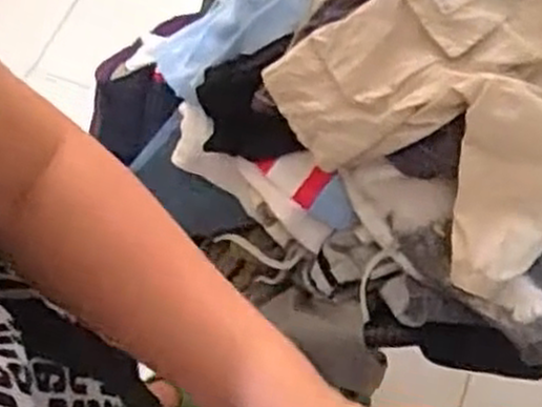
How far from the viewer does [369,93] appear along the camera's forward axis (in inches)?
25.52

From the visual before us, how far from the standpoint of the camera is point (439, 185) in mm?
676

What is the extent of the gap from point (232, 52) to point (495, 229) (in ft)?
0.988

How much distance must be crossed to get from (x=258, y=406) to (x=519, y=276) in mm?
309

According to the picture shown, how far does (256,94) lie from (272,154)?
2.32 inches

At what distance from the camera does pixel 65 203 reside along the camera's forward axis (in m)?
0.388

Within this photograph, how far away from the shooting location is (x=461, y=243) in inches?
24.58

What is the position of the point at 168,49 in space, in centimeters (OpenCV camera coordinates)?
(-10.3, -15.6, 81.3)

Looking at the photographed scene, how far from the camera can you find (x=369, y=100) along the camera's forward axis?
649mm

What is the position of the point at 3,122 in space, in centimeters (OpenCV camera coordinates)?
(-12.4, -3.8, 37.7)

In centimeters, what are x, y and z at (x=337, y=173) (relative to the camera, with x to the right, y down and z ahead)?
(6.0, -2.7, 70.6)

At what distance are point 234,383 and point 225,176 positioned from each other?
0.401m

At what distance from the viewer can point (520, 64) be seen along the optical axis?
61.4 centimetres

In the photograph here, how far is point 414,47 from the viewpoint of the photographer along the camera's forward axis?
0.641 metres

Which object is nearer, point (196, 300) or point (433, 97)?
point (196, 300)

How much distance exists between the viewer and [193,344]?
0.395m

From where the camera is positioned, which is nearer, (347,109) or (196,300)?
(196,300)

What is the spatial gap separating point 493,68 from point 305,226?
22.7cm

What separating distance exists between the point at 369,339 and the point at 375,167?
15.6 cm

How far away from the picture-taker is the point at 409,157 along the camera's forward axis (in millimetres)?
651
